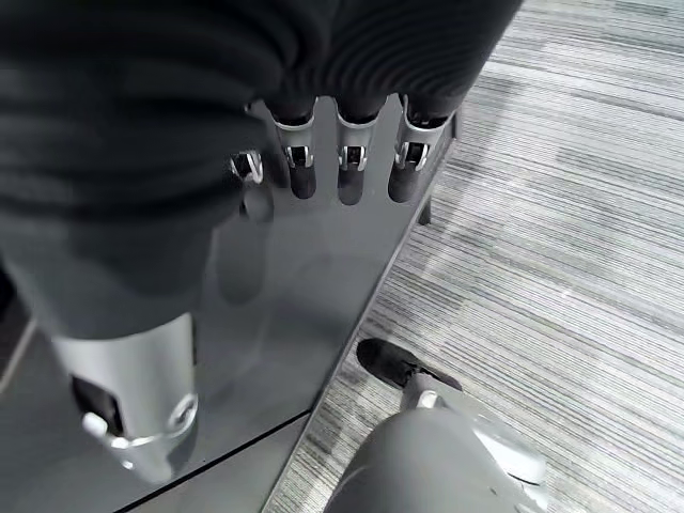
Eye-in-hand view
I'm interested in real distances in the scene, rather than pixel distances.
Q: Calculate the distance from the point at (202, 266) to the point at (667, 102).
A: 31.4 inches
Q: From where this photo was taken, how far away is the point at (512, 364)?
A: 21.0 inches
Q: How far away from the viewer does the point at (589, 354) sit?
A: 19.8 inches
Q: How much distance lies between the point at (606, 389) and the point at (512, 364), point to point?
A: 4.9 inches
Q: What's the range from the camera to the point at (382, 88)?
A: 2.7 inches
